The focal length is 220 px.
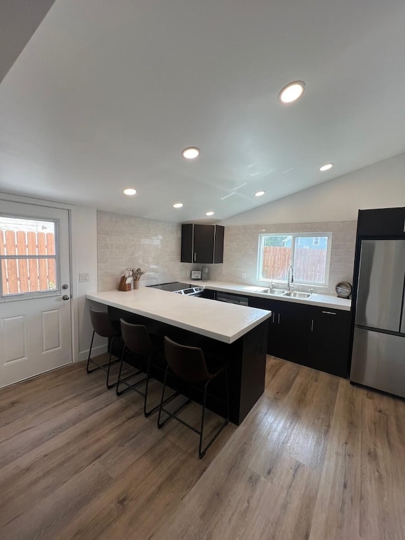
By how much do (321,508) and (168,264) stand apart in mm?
3336

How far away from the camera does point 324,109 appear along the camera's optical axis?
1642 millimetres

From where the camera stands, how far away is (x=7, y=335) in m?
2.31

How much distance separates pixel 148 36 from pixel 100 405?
267cm

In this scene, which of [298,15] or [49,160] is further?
[49,160]

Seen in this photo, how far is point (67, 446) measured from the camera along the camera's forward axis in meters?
1.66

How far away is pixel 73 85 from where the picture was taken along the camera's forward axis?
1.15 m

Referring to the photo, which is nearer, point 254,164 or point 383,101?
point 383,101

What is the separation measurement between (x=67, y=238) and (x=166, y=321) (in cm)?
171

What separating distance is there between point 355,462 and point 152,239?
3.39m

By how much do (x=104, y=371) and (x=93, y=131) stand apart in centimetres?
252

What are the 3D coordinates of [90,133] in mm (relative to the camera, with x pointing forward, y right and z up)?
(1502, -754, 923)

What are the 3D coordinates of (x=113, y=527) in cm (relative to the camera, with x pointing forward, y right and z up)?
(118, -47, -137)

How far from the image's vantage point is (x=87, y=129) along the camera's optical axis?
1.46m

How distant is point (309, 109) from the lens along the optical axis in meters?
1.60

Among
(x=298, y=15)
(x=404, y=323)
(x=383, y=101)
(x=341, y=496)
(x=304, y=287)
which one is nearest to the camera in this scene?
(x=298, y=15)

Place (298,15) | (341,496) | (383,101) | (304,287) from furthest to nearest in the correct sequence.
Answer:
(304,287)
(383,101)
(341,496)
(298,15)

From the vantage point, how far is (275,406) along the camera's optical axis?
216 centimetres

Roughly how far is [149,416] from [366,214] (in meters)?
2.97

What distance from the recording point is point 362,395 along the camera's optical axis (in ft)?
7.72

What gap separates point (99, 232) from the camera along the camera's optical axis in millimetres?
2957

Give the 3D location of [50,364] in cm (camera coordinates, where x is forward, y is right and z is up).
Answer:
(264, -181, -113)

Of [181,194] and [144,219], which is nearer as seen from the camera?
[181,194]
